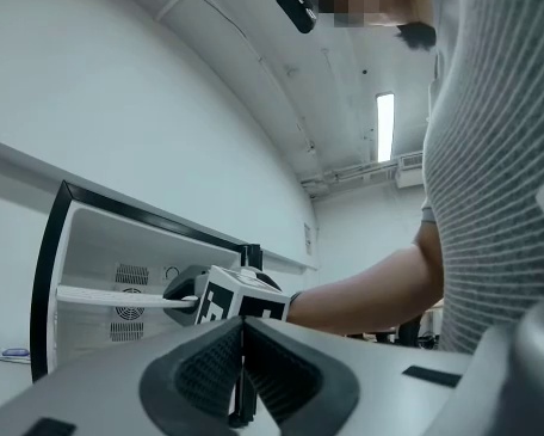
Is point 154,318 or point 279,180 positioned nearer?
point 154,318

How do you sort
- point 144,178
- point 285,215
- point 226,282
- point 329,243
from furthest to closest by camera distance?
1. point 329,243
2. point 285,215
3. point 144,178
4. point 226,282

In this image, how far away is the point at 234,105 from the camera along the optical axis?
181.4 cm

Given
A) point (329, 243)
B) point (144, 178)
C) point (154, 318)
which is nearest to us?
point (154, 318)

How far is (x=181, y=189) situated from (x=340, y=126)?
259.2 centimetres

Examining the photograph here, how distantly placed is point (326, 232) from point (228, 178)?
119.98 inches

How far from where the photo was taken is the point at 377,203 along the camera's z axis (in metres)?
3.649

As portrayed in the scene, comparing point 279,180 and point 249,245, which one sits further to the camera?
point 279,180

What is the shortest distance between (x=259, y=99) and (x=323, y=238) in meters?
3.023

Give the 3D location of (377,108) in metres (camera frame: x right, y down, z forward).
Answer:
(1.209, -1.208, 1.763)

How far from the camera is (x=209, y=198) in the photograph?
3.977ft

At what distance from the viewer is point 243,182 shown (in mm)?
1693

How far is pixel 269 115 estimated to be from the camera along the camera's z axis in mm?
2214

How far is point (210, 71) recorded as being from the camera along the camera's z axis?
1500 millimetres

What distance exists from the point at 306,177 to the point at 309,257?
1.546 meters

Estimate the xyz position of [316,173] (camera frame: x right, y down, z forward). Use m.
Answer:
(0.873, -0.850, 3.475)

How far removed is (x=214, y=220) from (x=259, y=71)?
1.694 metres

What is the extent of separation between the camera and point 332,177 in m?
3.548

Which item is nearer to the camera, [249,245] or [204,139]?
[249,245]

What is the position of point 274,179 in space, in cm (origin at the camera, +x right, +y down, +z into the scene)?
(4.6, -51.8, 243.8)

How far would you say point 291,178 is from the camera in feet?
10.499

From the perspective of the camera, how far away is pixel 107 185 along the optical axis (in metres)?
0.588

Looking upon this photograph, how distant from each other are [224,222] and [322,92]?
2110 millimetres
